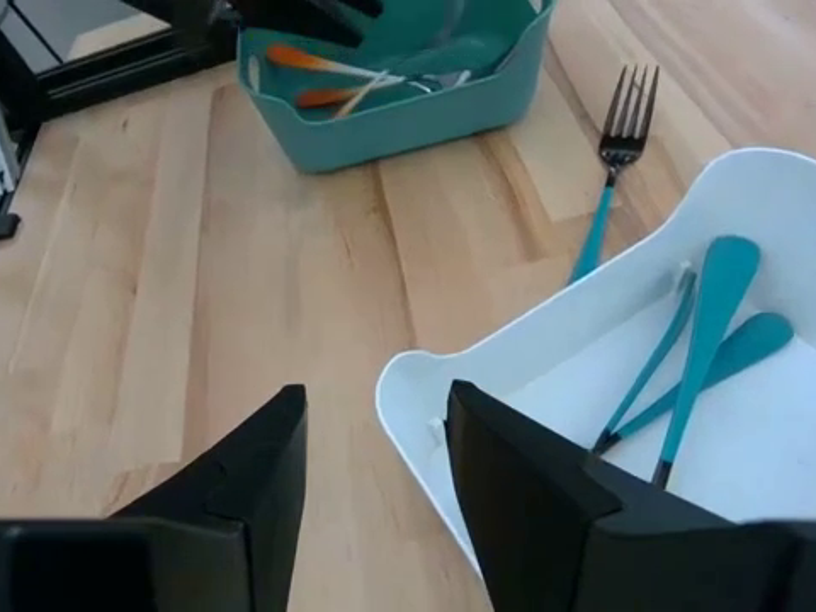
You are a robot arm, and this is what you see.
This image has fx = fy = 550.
Before approaching the white tray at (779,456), the arm must first move 17 cm right and 8 cm down.
To be level with the white tray, the gripper must still advance 9 cm.
The fingertips would draw level with the blue-handled utensil at (764,334) after a forward move of 13 cm.
For alignment with the blue-handled utensil at (764,334), the direction of travel is right.
